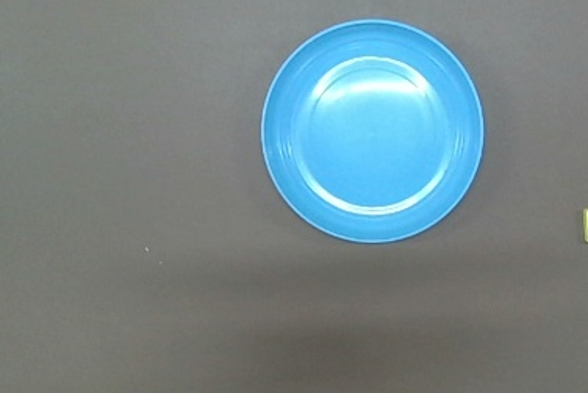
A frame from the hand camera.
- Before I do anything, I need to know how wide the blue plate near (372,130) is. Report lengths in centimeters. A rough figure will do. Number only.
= 20
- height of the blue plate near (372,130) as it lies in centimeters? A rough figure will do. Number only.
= 2
